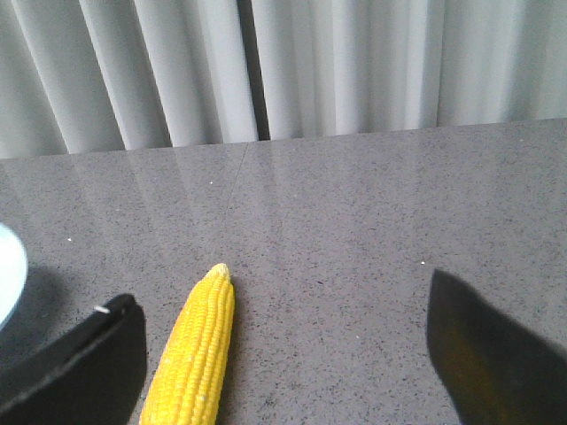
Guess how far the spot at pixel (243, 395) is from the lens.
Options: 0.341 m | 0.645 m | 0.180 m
0.341 m
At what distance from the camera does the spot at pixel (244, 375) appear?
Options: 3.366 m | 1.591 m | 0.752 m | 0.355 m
0.355 m
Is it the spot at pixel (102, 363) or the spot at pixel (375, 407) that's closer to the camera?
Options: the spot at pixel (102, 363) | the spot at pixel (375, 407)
the spot at pixel (102, 363)
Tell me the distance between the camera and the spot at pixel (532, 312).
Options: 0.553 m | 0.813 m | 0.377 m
0.377 m
